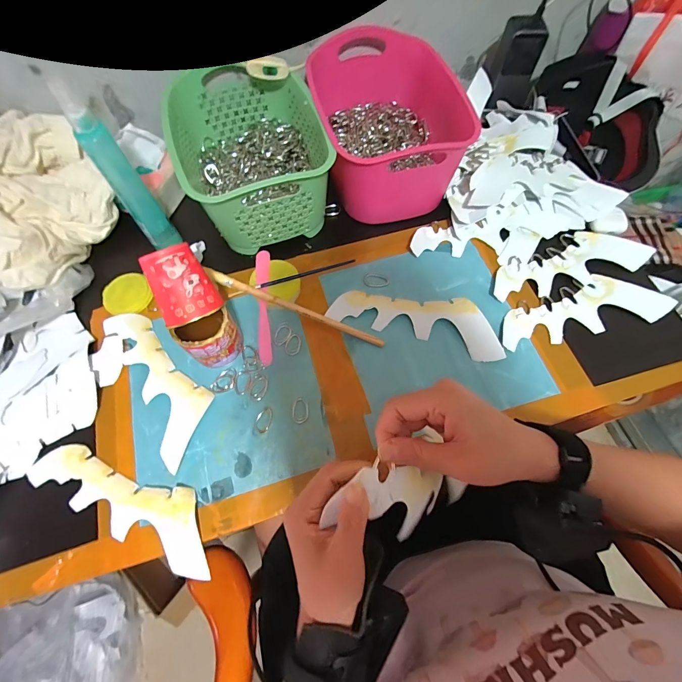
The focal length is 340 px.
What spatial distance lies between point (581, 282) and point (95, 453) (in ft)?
2.17

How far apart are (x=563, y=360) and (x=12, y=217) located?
2.352ft

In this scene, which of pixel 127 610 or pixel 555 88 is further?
pixel 127 610

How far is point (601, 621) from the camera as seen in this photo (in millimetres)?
207

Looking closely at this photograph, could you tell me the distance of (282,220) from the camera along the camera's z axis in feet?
1.47

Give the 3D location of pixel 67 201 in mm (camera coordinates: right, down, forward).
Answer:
(-363, -185, 451)

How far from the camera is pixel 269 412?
1.317 feet

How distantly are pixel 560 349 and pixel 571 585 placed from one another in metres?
0.27

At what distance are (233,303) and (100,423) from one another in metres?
0.21

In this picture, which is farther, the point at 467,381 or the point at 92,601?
the point at 92,601

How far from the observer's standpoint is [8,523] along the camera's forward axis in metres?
0.37

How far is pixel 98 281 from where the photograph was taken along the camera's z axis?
1.609ft

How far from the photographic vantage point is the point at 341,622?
246 millimetres

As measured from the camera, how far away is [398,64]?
0.53m

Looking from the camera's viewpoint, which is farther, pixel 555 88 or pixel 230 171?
pixel 555 88

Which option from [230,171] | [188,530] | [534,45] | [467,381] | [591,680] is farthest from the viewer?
[534,45]

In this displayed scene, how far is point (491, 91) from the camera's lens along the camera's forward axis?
569 millimetres

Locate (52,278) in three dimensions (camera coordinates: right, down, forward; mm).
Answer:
(-369, -80, 434)

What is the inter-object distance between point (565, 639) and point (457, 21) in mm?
762

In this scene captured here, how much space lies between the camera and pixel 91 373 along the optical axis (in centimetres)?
41.1

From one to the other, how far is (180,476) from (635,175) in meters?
0.92

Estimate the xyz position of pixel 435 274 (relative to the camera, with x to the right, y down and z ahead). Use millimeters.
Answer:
(135, -96, 485)

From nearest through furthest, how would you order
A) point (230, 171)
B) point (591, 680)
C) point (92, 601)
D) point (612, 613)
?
point (591, 680)
point (612, 613)
point (230, 171)
point (92, 601)
